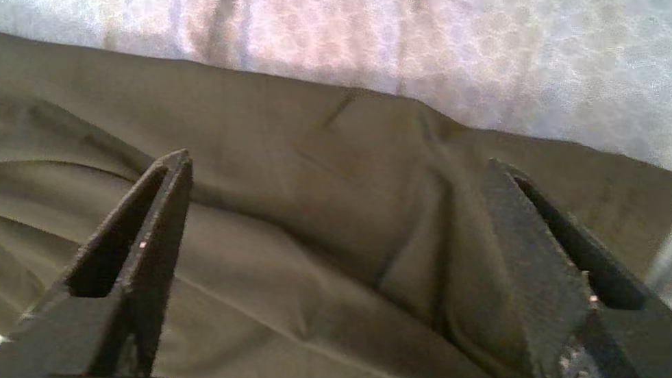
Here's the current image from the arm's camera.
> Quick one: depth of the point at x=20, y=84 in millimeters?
213
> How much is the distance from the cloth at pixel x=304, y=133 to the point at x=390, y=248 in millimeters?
59
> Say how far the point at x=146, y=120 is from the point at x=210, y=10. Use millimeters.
58
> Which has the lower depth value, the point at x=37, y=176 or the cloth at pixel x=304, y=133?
cloth at pixel x=304, y=133
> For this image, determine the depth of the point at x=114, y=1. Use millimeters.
200
